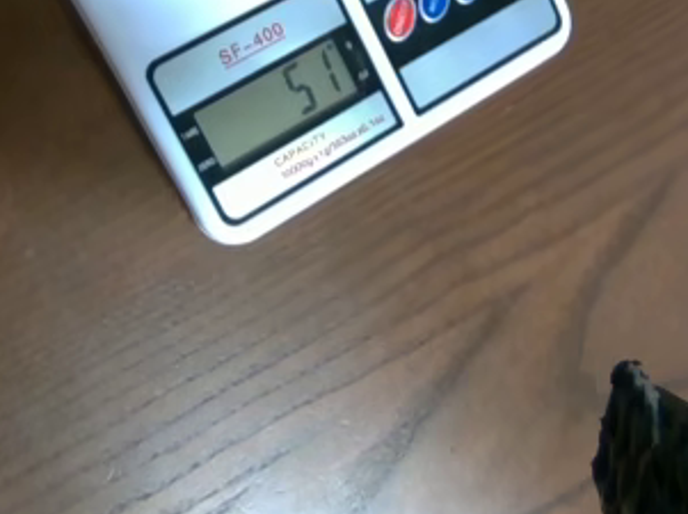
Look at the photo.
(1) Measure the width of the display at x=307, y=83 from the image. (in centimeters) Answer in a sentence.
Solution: The display at x=307, y=83 has a width of 1.9cm.
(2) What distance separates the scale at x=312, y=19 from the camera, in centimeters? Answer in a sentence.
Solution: Looking through the camera, the scale at x=312, y=19 is about 23.2cm away.
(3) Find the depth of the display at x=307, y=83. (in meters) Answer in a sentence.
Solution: Along the camera's viewing axis, the display at x=307, y=83 is 0.231m out.
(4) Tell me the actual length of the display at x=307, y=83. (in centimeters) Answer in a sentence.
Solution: The physical length of the display at x=307, y=83 comes to roughly 5.1cm.
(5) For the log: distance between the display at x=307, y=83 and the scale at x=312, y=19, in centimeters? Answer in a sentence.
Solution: Measured in 3D, the distance from the display at x=307, y=83 to the scale at x=312, y=19 is 2.0cm.
